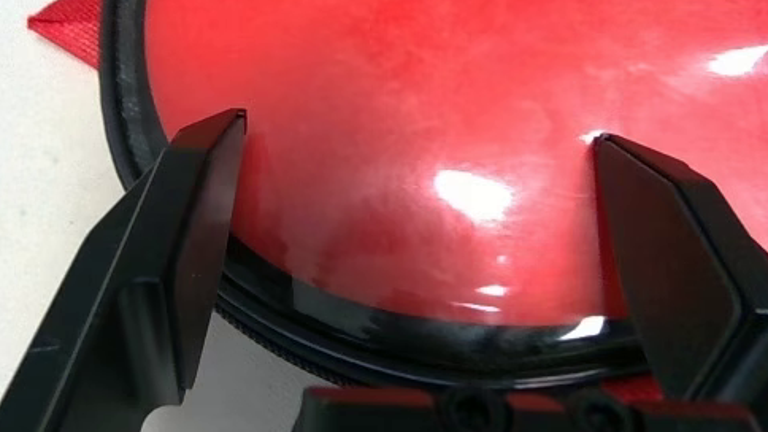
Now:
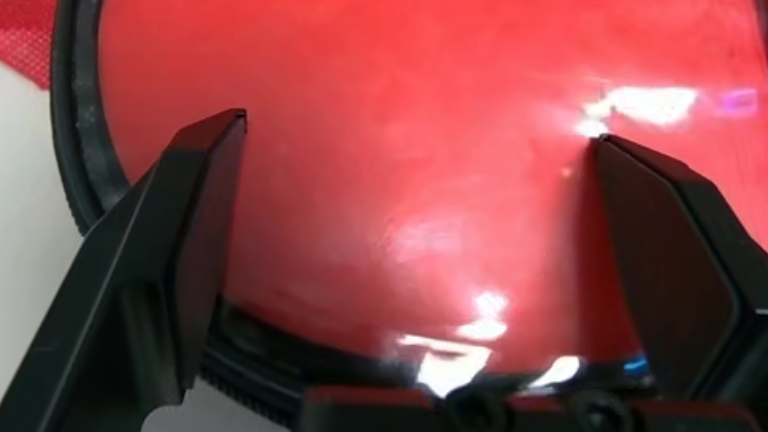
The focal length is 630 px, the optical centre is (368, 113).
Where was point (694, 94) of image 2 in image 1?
[715, 55]
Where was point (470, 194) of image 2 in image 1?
[490, 152]
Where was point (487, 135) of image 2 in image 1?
[508, 96]
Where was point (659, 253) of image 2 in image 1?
on the gripper
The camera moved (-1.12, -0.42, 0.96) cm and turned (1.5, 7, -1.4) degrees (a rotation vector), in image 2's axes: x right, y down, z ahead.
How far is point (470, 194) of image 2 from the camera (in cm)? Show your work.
In image 1: (490, 152)
Lens distortion: small
With the camera's turn undone = (490, 152) rotated by (-1.5, -7, 1.4) degrees = (411, 170)
Disparity in x = 411 − 470 = -59 px
Pixels from centre = 411 − 368 = 43 px
Depth = (focal length × move right − pixels from centre × move ahead) ÷ disparity = (630 × (-1.12) − 43 × 0.96) ÷ (-59) = (-705.6 − 41.28) ÷ (-59) = -746.88 ÷ (-59) = 12.7 cm
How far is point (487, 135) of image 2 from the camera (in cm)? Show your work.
In image 1: (508, 96)
Lens distortion: small
With the camera's turn undone = (508, 96) rotated by (-1.5, -7, 1.4) degrees = (429, 115)
Disparity in x = 429 − 487 = -58 px
Pixels from centre = 429 − 368 = 61 px
Depth = (focal length × move right − pixels from centre × move ahead) ÷ disparity = (630 × (-1.12) − 61 × 0.96) ÷ (-58) = (-705.6 − 58.56) ÷ (-58) = -764.16 ÷ (-58) = 13.2 cm
